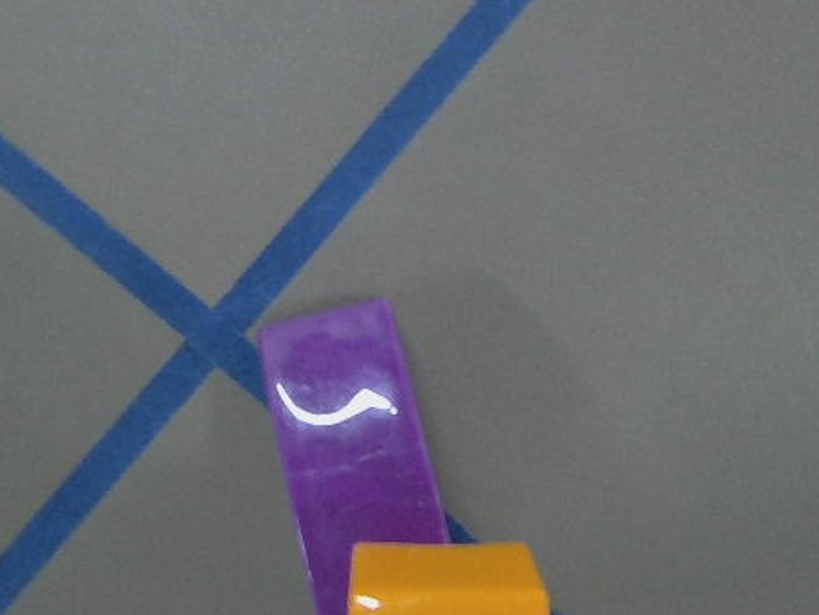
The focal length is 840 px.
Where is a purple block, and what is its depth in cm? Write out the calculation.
Pixel: (342, 404)
Edge pixels: (294, 515), (434, 481)
Size in the image = sqrt((434 - 294)**2 + (515 - 481)**2) = 144 px
Real size ~ 3.1 cm
Depth = focal length * real size / size in the image = 840 * 3.1 / 144 = 18.1 cm
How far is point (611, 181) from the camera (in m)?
0.208
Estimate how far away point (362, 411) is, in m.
0.179
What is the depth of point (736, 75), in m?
0.206
